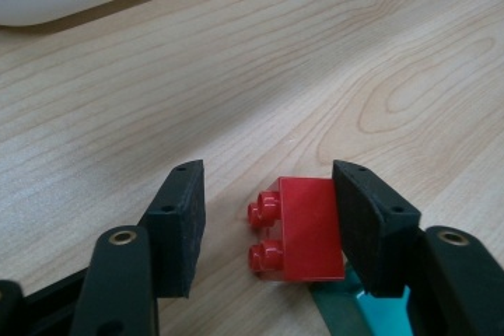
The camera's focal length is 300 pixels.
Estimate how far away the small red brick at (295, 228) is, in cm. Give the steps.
Real span ≈ 3.0 cm
Edge pixels: (294, 176), (297, 281)
Apparent span = √((297 - 294)² + (281 - 176)²) = 105 px
Distance = focal length · real span / apparent span = 300 · 3.0 / 105 = 8.6 cm
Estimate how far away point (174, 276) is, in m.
0.073
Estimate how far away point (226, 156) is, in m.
0.129
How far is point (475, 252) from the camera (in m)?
0.061
